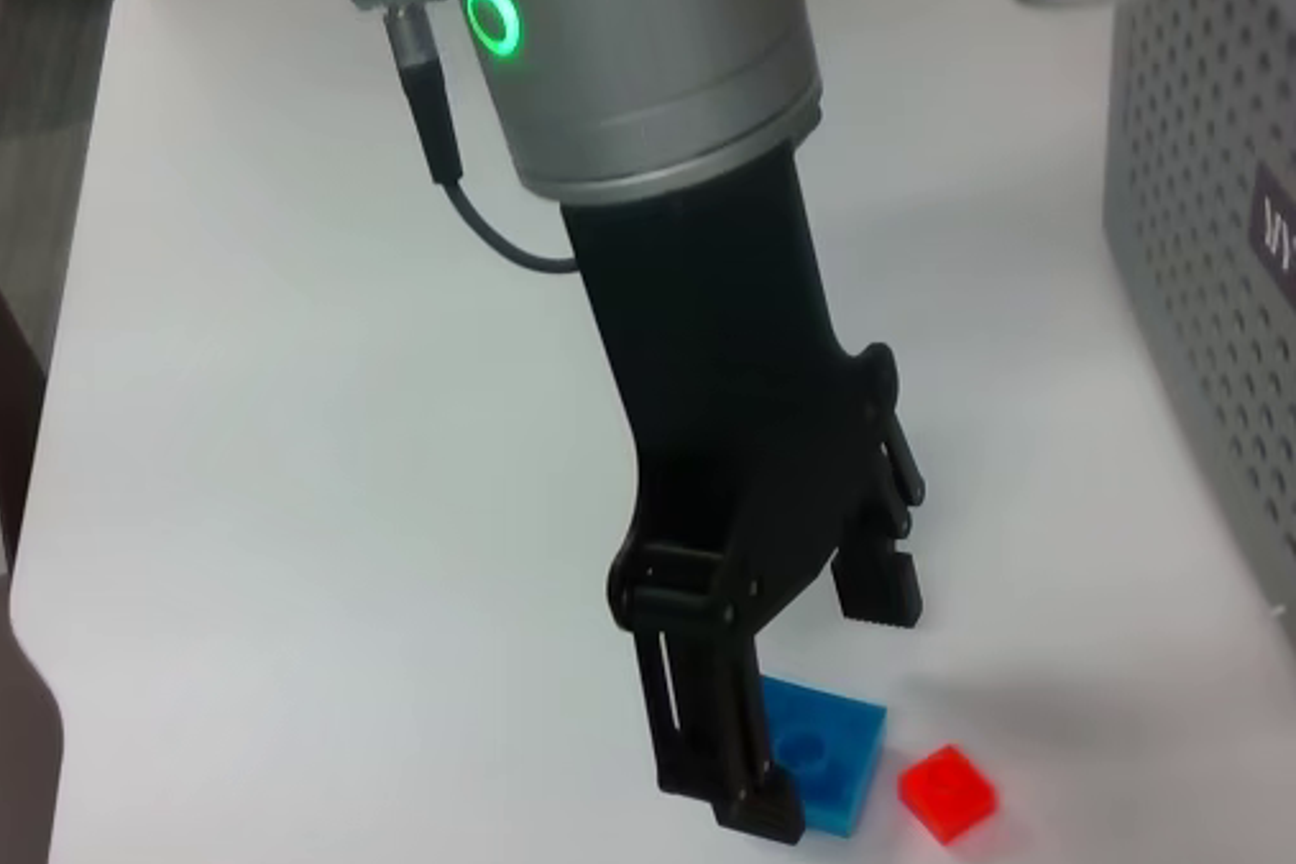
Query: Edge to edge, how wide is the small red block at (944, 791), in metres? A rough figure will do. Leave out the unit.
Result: 0.02
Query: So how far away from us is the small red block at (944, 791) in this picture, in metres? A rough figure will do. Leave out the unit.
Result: 0.35
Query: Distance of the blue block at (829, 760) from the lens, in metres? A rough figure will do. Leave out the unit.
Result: 0.36
